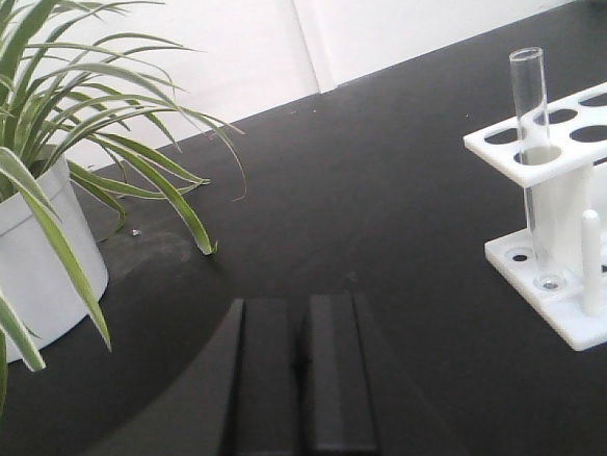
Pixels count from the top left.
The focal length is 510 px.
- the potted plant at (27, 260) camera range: 40.2 cm
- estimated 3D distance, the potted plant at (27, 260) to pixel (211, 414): 38.4 cm
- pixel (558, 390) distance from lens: 27.6 cm
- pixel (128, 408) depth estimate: 35.8 cm
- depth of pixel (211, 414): 7.5 cm
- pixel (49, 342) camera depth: 44.1 cm
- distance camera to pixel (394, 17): 79.0 cm
